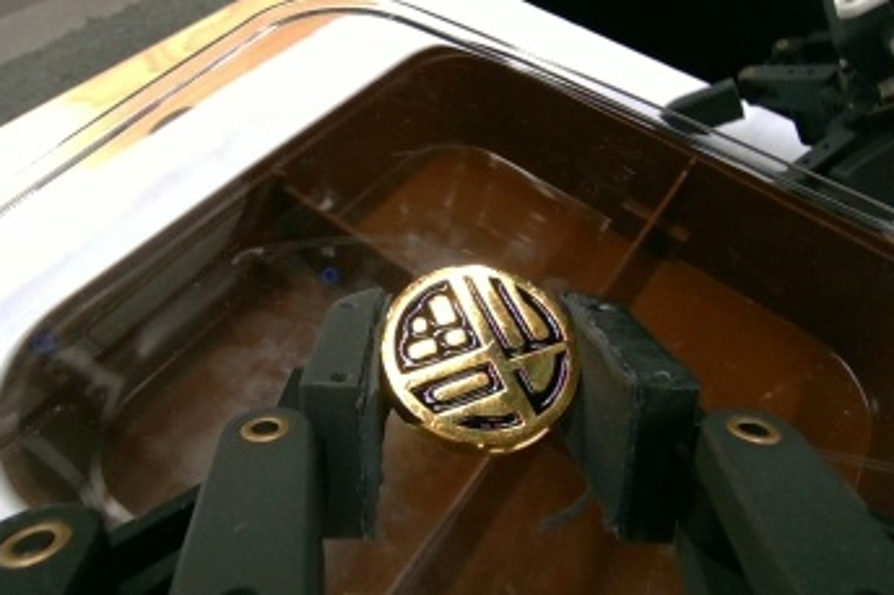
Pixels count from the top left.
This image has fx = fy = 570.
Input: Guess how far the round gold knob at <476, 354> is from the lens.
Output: 9.2 centimeters
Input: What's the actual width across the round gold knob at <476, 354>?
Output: 3.3 centimeters
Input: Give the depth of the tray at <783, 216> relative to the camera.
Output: 23.6 centimeters
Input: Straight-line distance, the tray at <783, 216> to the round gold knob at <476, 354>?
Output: 20.8 centimeters
